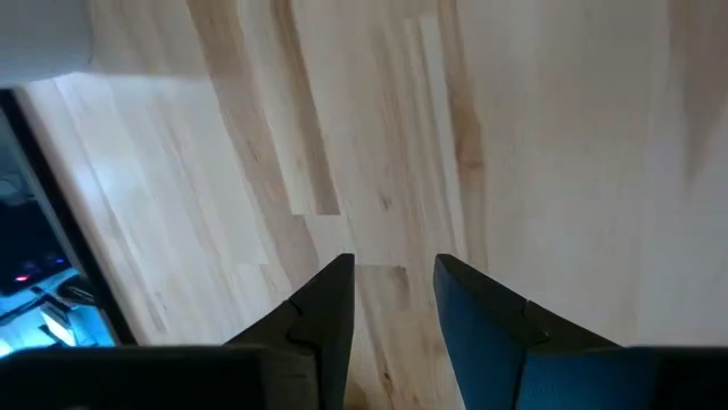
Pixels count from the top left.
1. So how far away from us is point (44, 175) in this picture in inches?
17.4 in
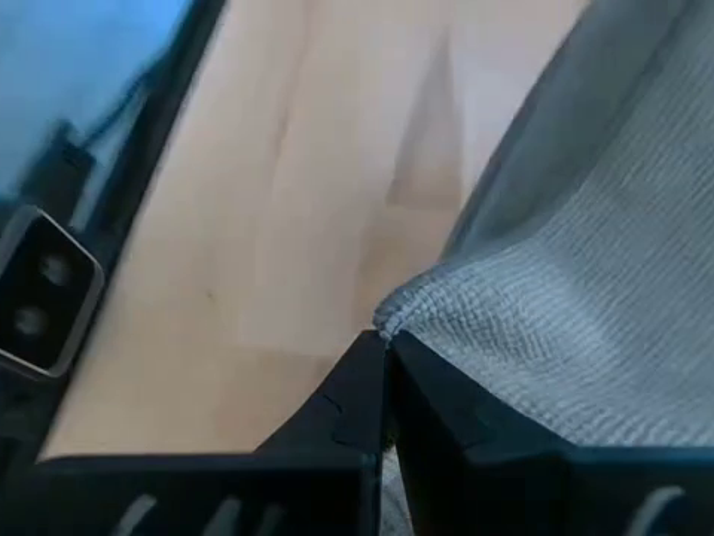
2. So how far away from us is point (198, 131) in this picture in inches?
8.7 in
